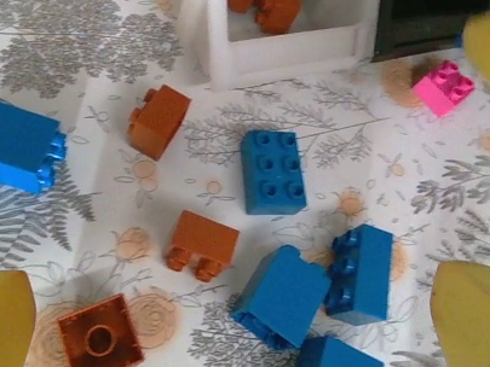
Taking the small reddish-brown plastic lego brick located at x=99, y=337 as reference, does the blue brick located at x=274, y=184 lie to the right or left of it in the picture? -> right
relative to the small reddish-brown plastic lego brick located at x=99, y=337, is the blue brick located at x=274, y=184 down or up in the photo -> up
